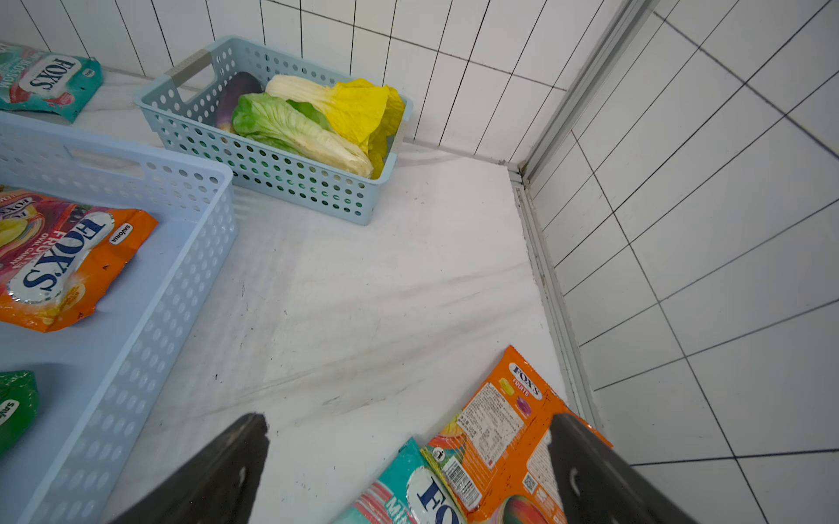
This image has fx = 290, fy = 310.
(1) What lateral correction lines the TCP up with the orange candy bag at pixel x=68, y=246? Reply in plain English.
Solution: 31.1 centimetres to the left to line up with the orange candy bag at pixel x=68, y=246.
(2) Find: distance between gripper tips and the teal bag at pixel x=409, y=497. Reply in plain English.
Solution: I estimate 19.7 centimetres.
(3) Is the gripper going to be short of the orange candy bag at pixel x=68, y=246 even after moving 11 centimetres in the direction it points? Return a boolean.
Solution: True
